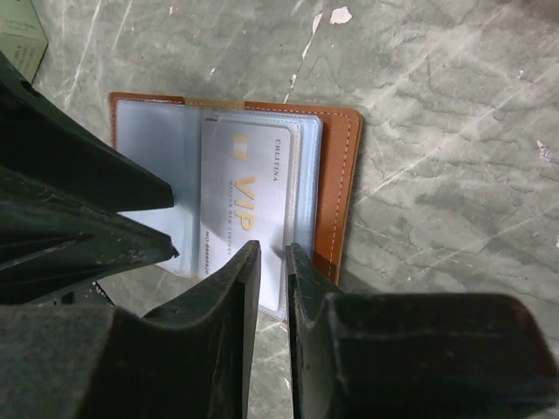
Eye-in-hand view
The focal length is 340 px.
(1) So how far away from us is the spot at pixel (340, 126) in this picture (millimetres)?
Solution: 135
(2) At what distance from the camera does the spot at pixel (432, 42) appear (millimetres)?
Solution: 116
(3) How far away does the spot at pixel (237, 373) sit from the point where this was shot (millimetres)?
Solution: 81
